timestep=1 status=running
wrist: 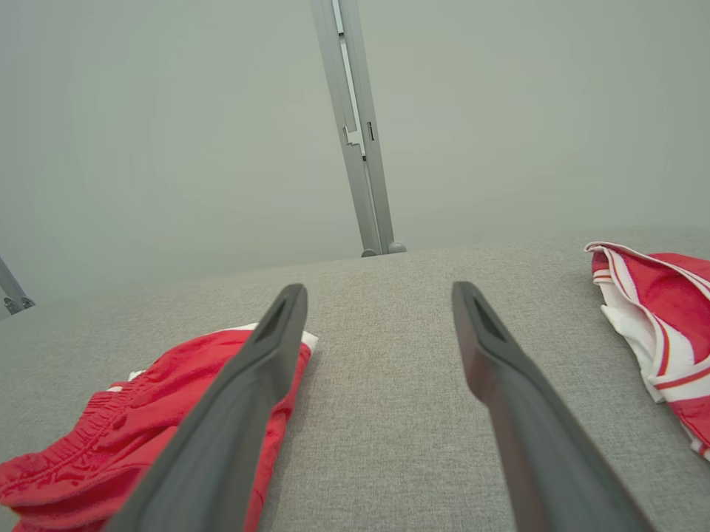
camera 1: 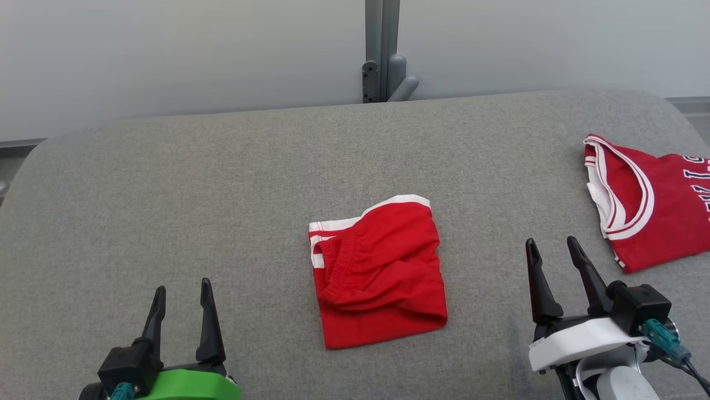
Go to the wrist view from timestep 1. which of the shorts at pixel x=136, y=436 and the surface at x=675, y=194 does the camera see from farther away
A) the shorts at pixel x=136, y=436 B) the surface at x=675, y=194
B
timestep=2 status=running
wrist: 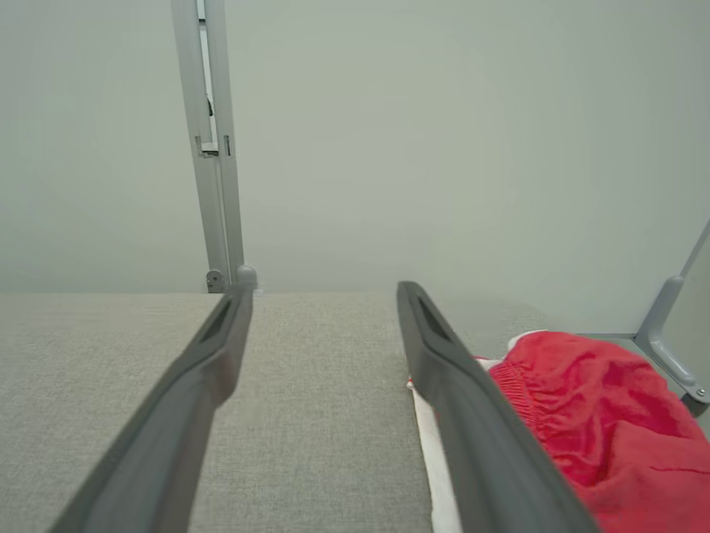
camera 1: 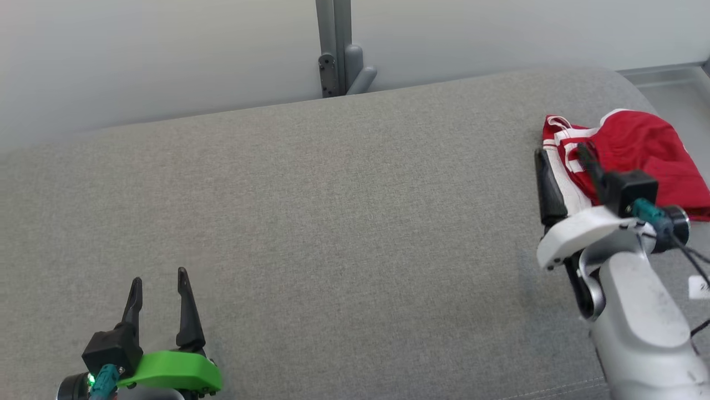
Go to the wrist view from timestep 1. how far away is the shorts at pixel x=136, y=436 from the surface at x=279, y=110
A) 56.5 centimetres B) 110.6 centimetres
A
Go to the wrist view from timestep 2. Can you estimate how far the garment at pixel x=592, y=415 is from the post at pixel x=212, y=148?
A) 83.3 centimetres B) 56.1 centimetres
B
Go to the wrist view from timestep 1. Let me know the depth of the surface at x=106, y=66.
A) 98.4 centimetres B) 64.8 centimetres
B
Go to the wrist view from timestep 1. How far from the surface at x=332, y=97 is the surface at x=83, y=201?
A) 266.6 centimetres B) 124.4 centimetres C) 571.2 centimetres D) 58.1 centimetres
D
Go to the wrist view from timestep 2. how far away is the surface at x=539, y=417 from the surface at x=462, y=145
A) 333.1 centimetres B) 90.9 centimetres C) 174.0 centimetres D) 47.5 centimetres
D
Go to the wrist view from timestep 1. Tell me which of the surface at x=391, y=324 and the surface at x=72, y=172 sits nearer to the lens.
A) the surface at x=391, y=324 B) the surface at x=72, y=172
A
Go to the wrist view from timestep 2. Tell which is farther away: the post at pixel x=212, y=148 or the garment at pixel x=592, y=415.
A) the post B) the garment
A
